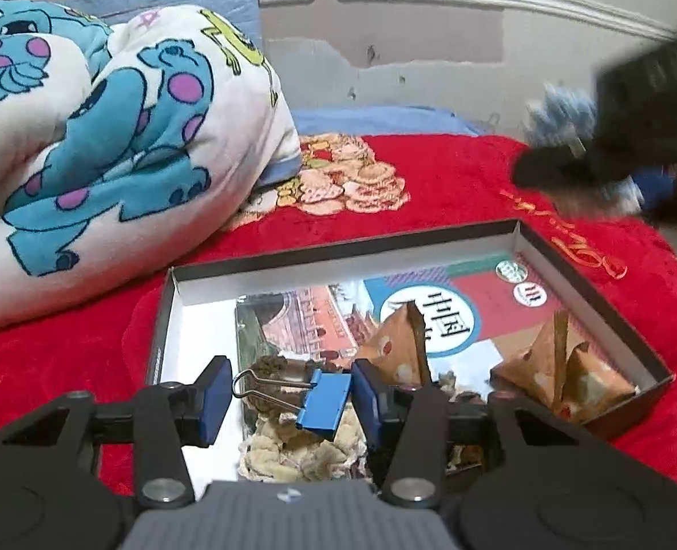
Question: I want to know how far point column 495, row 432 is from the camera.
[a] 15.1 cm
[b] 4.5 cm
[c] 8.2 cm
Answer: [c] 8.2 cm

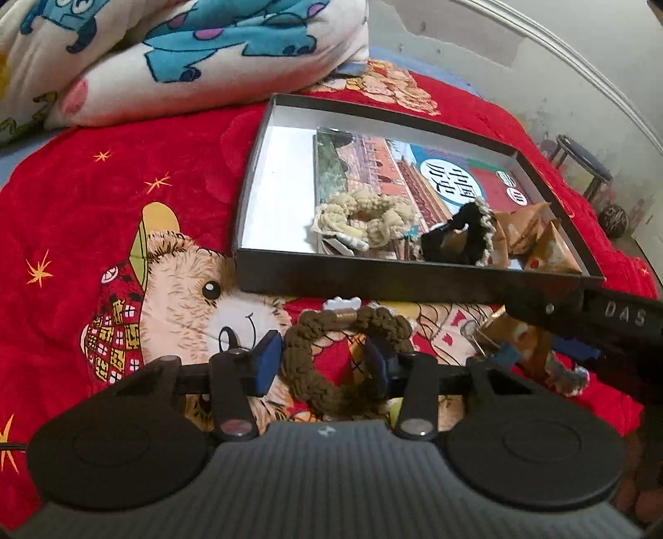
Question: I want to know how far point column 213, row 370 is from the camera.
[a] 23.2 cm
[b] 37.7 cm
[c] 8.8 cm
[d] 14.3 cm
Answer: [c] 8.8 cm

